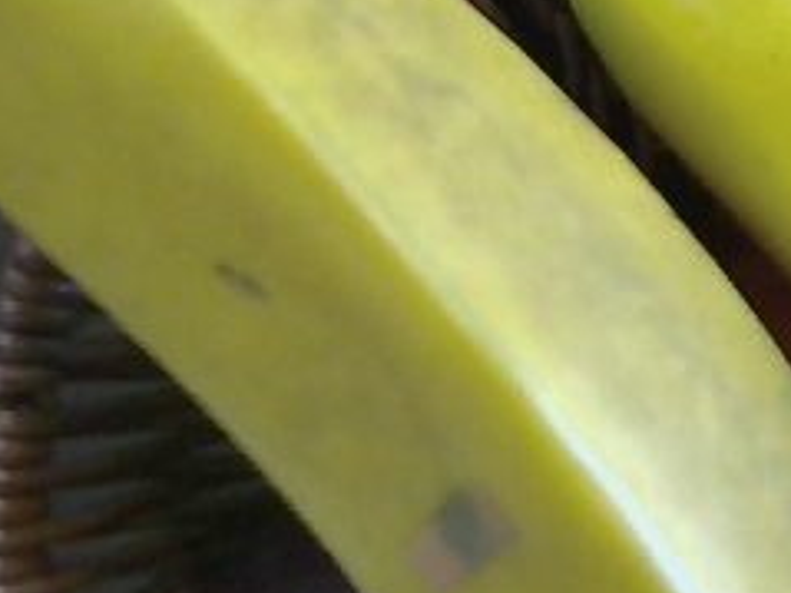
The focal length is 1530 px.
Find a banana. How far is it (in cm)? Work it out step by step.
Position in the image: (359, 226)
Endpoints: (204, 403), (563, 100)
Span in the image = √((563 - 204)² + (403 - 100)²) = 470 px
Actual span ≈ 3.8 cm
Depth = focal length · actual span / span in the image = 1530 · 3.8 / 470 = 12.4 cm
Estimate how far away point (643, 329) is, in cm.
11.7
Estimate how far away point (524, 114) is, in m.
0.125
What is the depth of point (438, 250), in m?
0.113
